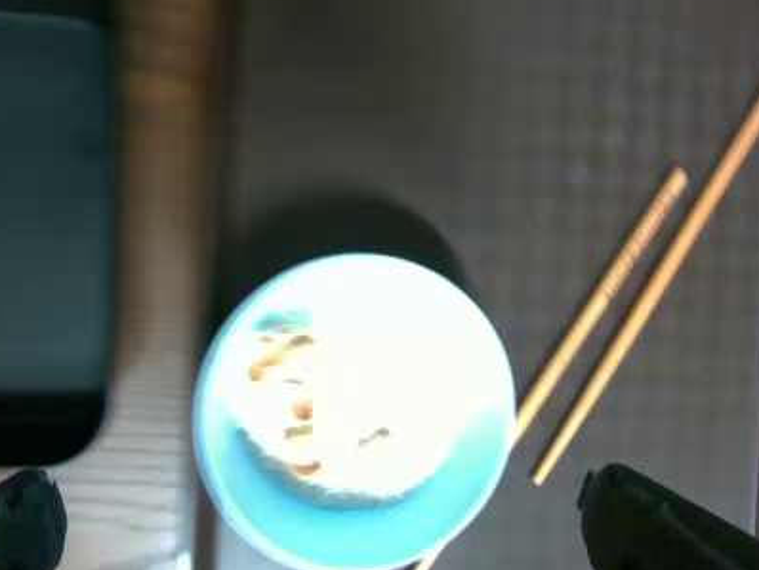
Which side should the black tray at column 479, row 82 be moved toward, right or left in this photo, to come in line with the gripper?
Left
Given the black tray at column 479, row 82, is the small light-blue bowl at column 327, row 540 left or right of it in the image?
Left
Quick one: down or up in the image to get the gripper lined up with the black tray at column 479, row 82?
Up
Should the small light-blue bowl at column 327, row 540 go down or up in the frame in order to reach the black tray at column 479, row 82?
Up
